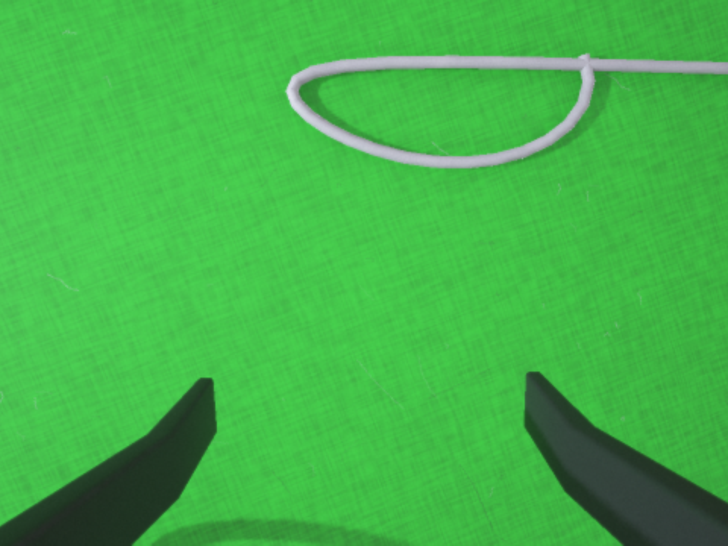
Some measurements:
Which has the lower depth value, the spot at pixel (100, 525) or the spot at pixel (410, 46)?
The spot at pixel (100, 525).

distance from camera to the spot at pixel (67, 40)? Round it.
Approximately 0.26 m.

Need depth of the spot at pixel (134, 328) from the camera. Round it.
Approximately 0.27 m.

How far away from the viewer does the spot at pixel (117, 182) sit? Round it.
Approximately 0.27 m.

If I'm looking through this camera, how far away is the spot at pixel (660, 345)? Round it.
Approximately 0.30 m.

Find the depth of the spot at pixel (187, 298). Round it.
Approximately 0.27 m.

